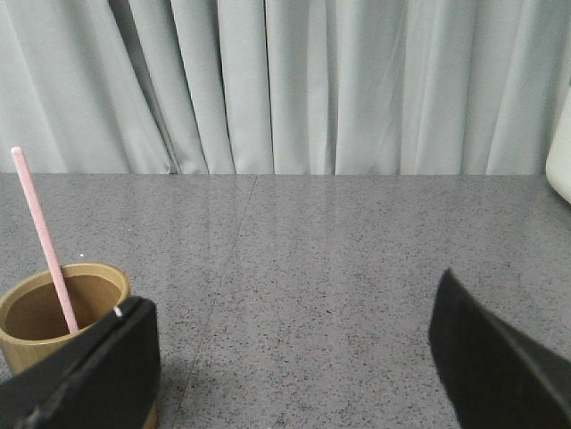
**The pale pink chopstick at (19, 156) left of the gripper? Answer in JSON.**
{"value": true}

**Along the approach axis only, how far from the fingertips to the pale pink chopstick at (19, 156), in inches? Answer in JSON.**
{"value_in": 7.6}

